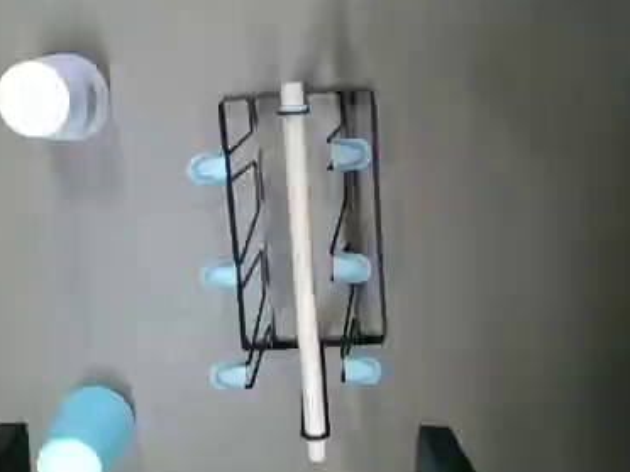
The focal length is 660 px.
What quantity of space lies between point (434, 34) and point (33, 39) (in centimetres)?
34.4

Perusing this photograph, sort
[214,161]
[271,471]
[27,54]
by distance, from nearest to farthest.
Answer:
[214,161] < [27,54] < [271,471]

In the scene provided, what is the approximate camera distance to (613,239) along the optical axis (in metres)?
0.602

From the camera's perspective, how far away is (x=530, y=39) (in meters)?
0.563

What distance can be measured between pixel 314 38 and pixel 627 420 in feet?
1.500

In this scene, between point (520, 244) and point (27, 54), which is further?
point (520, 244)

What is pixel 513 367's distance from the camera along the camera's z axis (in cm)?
62.6

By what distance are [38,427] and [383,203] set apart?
396 millimetres

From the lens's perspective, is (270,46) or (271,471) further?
(271,471)

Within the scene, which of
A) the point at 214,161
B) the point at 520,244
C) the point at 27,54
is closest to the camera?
the point at 214,161

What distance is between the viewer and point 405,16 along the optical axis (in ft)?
1.821

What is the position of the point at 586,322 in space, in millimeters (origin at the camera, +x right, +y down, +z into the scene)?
(246, 78, 618)

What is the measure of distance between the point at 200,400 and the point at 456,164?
321 millimetres

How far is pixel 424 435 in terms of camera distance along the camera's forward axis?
0.138 meters

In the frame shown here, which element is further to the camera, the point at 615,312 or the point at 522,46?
the point at 615,312

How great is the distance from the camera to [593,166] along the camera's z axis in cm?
58.7

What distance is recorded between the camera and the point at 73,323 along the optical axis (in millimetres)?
603

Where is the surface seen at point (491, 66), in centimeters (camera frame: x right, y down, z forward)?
(14.9, -14.4, 56.6)

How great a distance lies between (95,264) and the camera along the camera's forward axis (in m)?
0.592

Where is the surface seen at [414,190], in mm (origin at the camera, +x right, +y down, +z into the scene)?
(86, -40, 587)

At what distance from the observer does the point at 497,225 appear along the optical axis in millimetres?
596

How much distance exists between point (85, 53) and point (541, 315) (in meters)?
0.469

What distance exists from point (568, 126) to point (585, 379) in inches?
9.29
